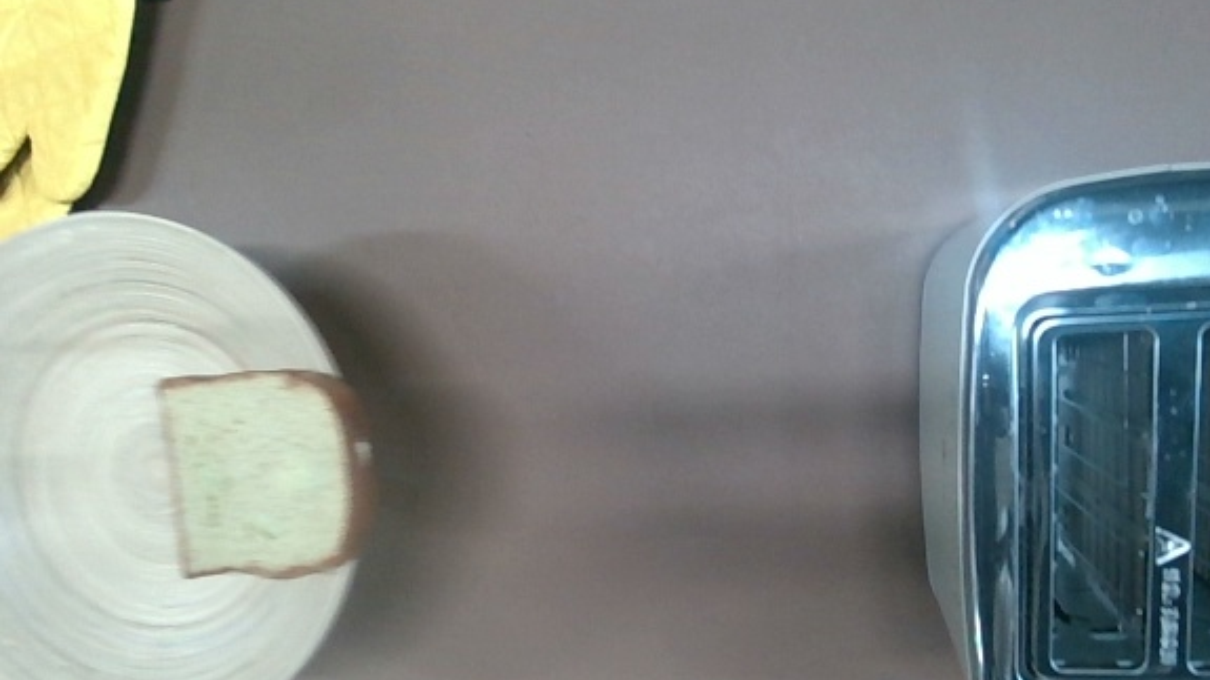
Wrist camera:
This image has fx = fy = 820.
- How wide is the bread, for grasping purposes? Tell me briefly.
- The bread: about 4.4 inches.
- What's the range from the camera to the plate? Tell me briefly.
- 21.3 inches, roughly.
